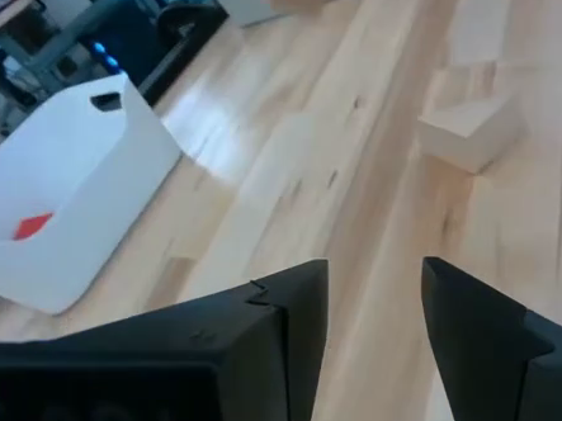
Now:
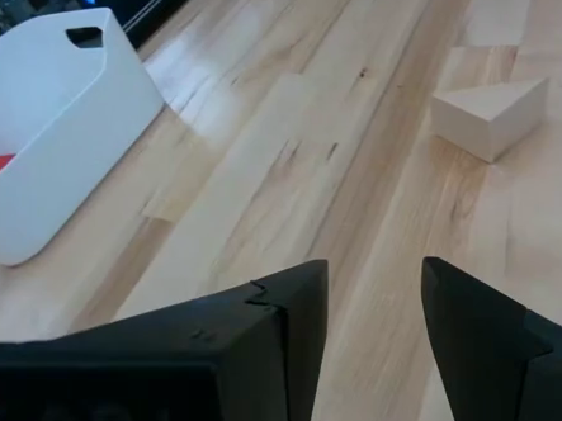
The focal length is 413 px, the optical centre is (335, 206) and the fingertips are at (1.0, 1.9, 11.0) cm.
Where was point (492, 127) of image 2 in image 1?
[471, 142]
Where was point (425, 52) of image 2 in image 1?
[412, 77]
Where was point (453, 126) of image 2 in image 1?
[438, 144]
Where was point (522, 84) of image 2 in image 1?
[495, 99]
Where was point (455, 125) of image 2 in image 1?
[439, 143]
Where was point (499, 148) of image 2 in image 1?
[483, 160]
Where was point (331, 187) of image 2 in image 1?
[334, 211]
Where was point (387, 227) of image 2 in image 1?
[386, 243]
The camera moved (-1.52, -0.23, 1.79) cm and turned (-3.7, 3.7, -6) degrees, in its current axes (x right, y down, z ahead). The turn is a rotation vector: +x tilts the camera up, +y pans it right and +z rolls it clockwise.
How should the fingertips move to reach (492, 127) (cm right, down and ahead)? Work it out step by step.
In image 1: (471, 142)
Lens distortion: small
With the camera's turn undone = (471, 142) rotated by (3.7, -3.7, 6) degrees = (451, 129)
Shift in x = 451 - 492 = -41 px
Pixels from centre = 451 - 335 = 116 px
Depth = (focal length * move right - pixels from centre * move ahead) / shift = (413 * (-1.52) - 116 * 1.79) / (-41) = (-627.76 - 207.64) / (-41) = -835.4 / (-41) = 20.4 cm
Right of the camera = (x - centre x) * depth / focal length = (492 - 335) * 20.4 / 413 = 7.8 cm
Down from the camera = (y - centre y) * depth / focal length = (127 - 206) * 20.4 / 413 = -3.9 cm
From the fingertips = (right, down, depth) - fingertips = (7.8, -3.9, 20.4) - (1.0, 1.9, 11.0) = (6.8, -5.8, 9.4) cm
Between the fingers? no
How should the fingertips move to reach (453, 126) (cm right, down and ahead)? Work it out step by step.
In image 1: (438, 144)
Lens distortion: small
With the camera's turn undone = (438, 144) rotated by (3.7, -3.7, 6) degrees = (418, 127)
Shift in x = 418 - 453 = -35 px
Pixels from centre = 418 - 335 = 83 px
Depth = (focal length * move right - pixels from centre * move ahead) / shift = (413 * (-1.52) - 83 * 1.79) / (-35) = (-627.76 - 148.57) / (-35) = -776.33 / (-35) = 22.2 cm
Right of the camera = (x - centre x) * depth / focal length = (453 - 335) * 22.2 / 413 = 6.3 cm
Down from the camera = (y - centre y) * depth / focal length = (126 - 206) * 22.2 / 413 = -4.3 cm
From the fingertips = (right, down, depth) - fingertips = (6.3, -4.3, 22.2) - (1.0, 1.9, 11.0) = (5.3, -6.2, 11.2) cm
Between the fingers? no
